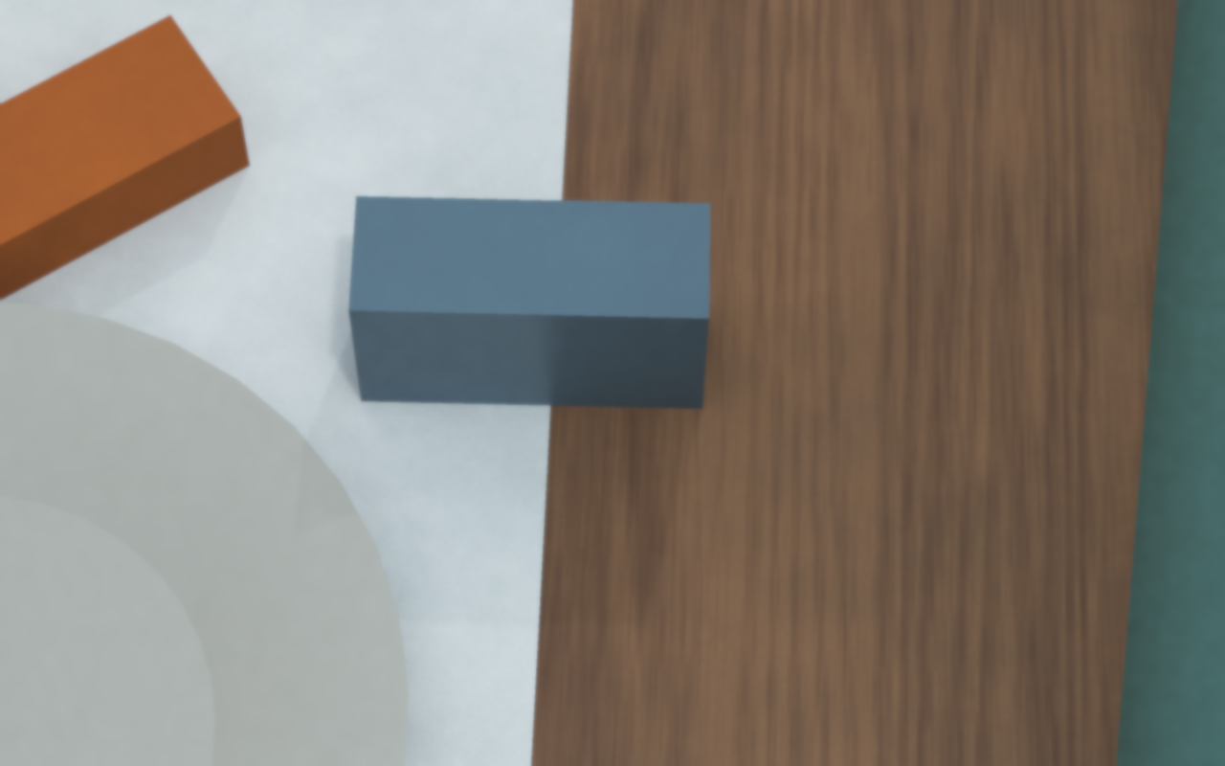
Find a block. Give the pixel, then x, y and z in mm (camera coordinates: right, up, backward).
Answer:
(530, 302), at (-20, 20, -794)

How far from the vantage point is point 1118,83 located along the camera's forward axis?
0.881m

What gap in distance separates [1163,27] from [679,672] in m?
0.230

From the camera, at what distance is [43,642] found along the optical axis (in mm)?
803

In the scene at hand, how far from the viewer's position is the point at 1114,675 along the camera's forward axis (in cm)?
80.6

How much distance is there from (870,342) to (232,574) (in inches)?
6.87

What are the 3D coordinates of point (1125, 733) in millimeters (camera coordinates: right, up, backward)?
(122, -84, -783)

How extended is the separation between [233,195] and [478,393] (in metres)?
0.090

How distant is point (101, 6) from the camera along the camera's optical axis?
35.05 inches

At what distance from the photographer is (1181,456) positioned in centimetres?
74.6

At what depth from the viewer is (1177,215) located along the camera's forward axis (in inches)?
32.35

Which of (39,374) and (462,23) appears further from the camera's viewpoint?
(462,23)

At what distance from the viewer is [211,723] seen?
79.4cm

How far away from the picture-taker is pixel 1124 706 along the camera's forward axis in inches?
31.30

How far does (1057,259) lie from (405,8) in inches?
7.43

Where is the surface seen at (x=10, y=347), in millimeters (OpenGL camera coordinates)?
(-152, 9, -827)

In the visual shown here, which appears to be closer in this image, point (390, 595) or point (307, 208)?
point (390, 595)
